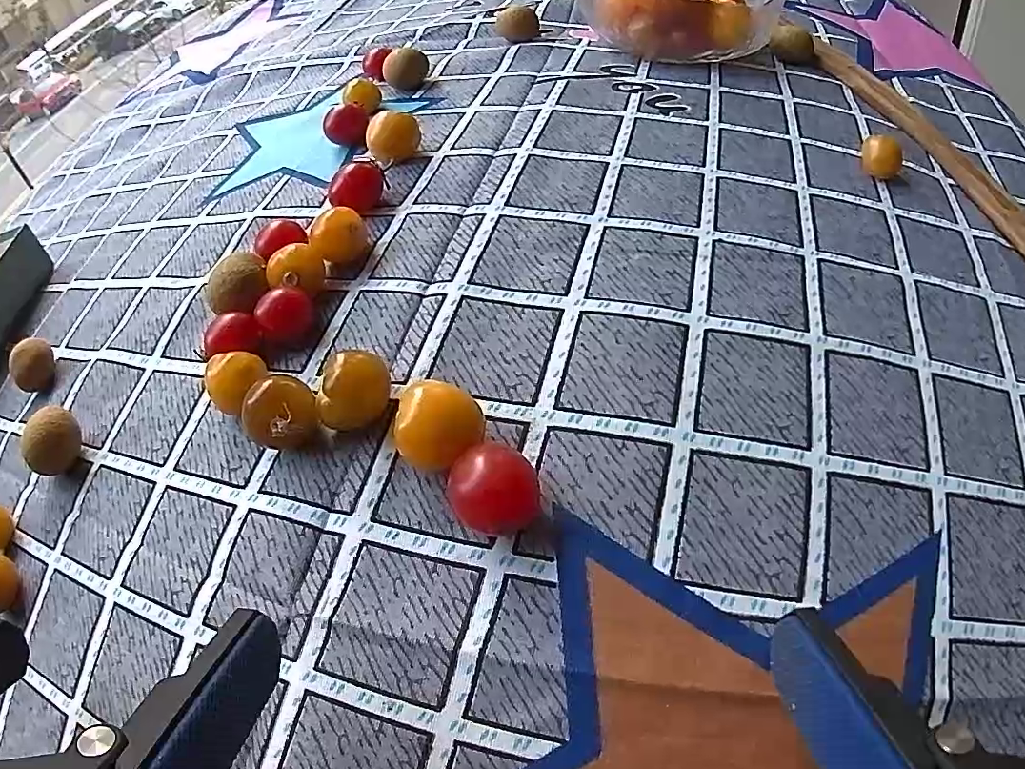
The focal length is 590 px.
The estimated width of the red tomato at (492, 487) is 2 centimeters.
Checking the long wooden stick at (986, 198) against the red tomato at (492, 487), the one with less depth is the red tomato.
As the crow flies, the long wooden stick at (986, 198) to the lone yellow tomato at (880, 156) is 6 centimeters.
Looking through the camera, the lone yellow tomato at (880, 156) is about 19 centimeters away.
